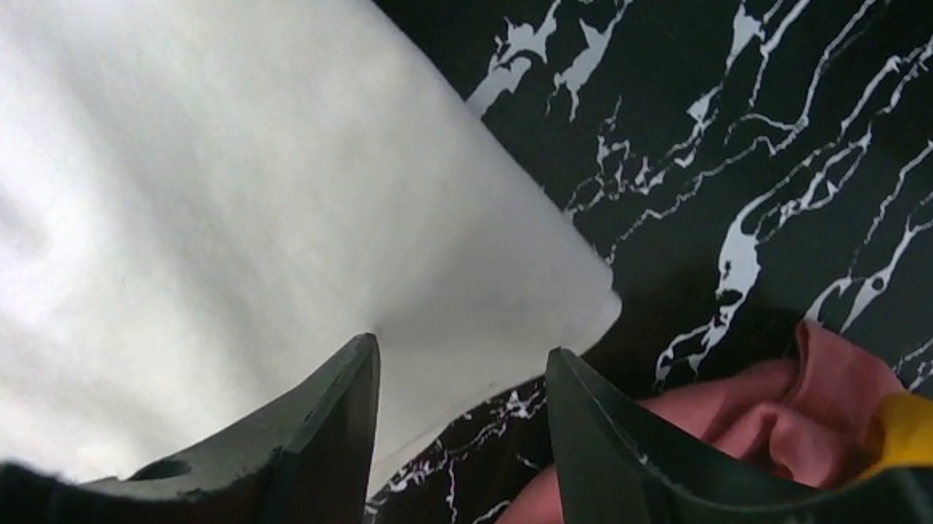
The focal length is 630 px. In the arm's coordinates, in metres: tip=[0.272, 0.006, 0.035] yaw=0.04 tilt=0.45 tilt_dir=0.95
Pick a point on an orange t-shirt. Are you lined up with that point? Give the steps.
Orange t-shirt: at (928, 435)
Going straight down, the gripper lands at: (435, 312)
Error right in the image ≈ 0.130 m
Error up in the image ≈ -0.035 m
Image right, in the arm's axes = (cos(yaw), sin(yaw)) = (cos(0.04), sin(0.04)) = (0.999, 0.040)
Image up, in the arm's axes = (-sin(yaw), cos(yaw)) = (-0.040, 0.999)
Move = error right × image right + error up × image up = 0.130 × (0.999, 0.040) + (-0.035) × (-0.040, 0.999) = (0.131, -0.030) m
New position = tip + move = (0.272, 0.006) + (0.131, -0.030) = (0.403, -0.024) m
Length of the move = √(0.131² + (-0.030)²) = 0.134 m
Lined up (within 0.02 m)? 0.134 ≥ 0.02, so no
